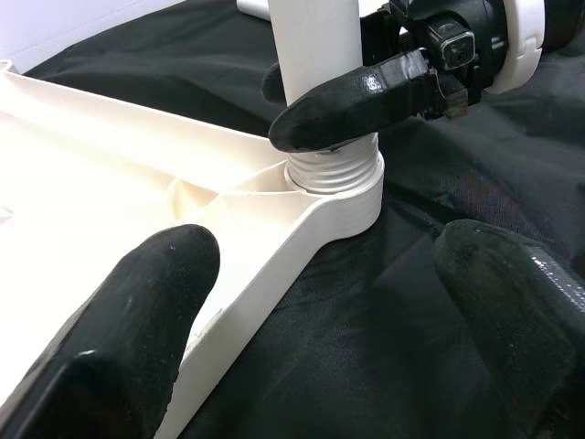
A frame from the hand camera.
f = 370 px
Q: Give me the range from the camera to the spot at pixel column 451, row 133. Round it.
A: about 22 centimeters
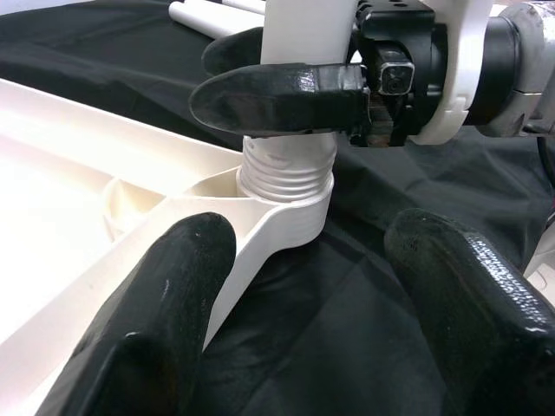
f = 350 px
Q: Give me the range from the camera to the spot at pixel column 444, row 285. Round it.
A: about 7 centimeters
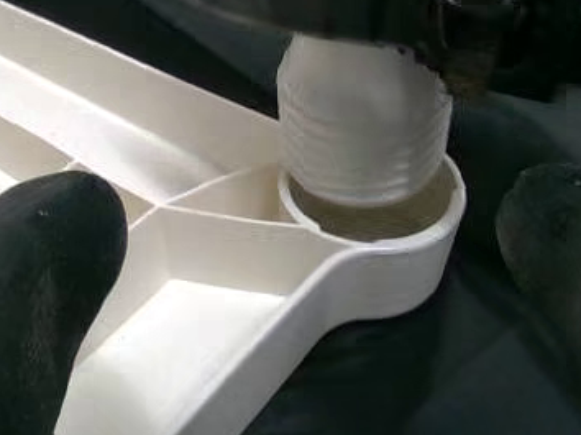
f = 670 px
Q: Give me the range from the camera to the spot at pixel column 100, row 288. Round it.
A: about 9 centimeters
